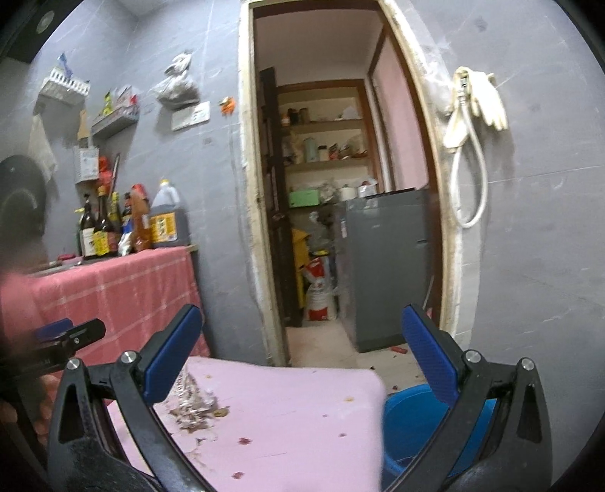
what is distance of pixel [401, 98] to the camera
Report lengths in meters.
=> 1.2 m.
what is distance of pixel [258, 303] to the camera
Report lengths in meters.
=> 0.8 m.
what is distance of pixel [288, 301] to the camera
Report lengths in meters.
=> 1.6 m.
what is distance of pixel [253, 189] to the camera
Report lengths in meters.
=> 0.8 m.
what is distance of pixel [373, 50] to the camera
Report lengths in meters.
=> 1.4 m.
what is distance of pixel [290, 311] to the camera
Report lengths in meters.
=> 1.6 m.
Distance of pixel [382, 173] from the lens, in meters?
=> 1.9 m.
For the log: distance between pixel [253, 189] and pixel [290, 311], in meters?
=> 1.1 m.
